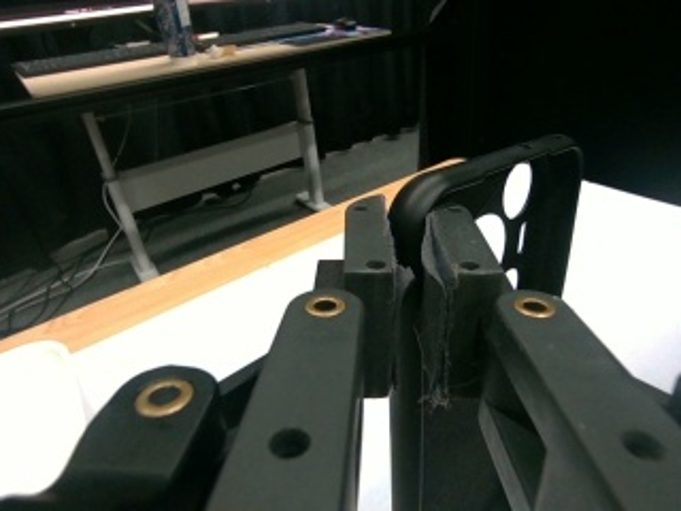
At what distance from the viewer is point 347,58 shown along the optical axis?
4.124ft

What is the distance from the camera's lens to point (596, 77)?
1.213 m

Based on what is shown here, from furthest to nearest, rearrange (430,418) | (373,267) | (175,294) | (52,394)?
(175,294) > (52,394) > (430,418) > (373,267)

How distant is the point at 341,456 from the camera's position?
1.95 inches

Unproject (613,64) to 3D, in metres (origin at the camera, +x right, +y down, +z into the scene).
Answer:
(0.718, -0.501, 1.158)

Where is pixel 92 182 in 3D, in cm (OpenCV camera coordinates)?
(-100.9, -30.0, 195.3)

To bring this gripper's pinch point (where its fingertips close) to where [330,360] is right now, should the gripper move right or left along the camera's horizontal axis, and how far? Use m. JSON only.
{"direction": "left", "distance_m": 0.019}

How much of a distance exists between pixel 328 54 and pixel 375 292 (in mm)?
1267

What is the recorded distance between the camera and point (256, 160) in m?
1.875

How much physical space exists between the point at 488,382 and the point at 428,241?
0.104 feet

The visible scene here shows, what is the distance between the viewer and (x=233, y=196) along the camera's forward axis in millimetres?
2261

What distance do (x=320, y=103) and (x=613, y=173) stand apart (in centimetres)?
150.7

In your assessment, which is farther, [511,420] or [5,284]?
[5,284]

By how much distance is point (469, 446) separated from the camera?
135 millimetres

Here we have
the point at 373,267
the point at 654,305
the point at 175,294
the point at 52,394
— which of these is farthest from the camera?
the point at 175,294

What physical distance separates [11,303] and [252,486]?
6.674 ft

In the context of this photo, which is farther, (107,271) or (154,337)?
(107,271)

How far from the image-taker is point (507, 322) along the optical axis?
0.234ft

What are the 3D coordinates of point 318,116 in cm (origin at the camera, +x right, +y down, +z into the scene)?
(-11.0, -71.4, 237.9)

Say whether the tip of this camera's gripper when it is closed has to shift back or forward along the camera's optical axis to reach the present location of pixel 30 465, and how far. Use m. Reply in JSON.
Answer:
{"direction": "forward", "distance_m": 0.153}

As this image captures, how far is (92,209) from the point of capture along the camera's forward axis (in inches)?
78.58

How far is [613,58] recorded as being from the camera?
115.3 cm

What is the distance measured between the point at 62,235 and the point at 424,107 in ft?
5.044

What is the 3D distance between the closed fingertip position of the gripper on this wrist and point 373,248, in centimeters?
2.3

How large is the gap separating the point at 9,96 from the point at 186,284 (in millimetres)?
1637

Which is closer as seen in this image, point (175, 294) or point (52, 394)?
point (52, 394)

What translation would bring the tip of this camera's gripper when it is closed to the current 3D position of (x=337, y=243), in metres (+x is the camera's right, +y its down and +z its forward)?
(-0.020, -0.015, 0.396)
